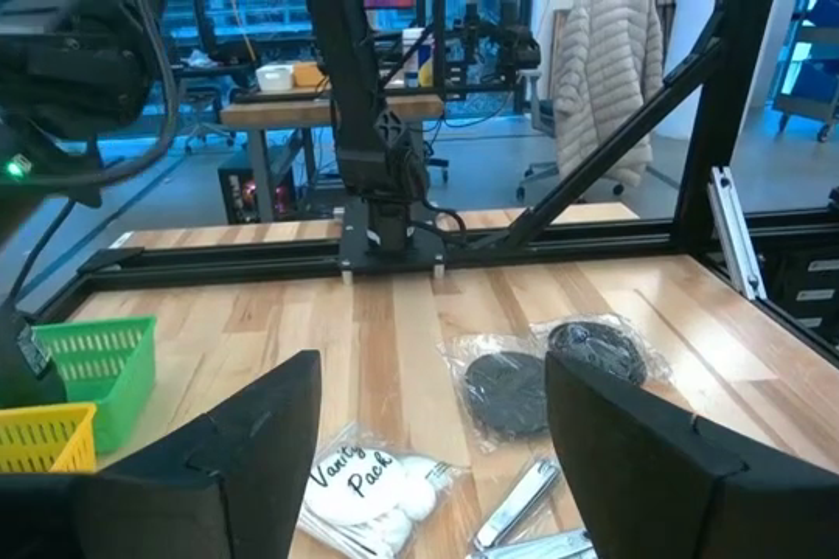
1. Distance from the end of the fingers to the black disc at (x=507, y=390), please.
312 mm
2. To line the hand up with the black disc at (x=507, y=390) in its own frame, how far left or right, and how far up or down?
79 mm right / 163 mm down
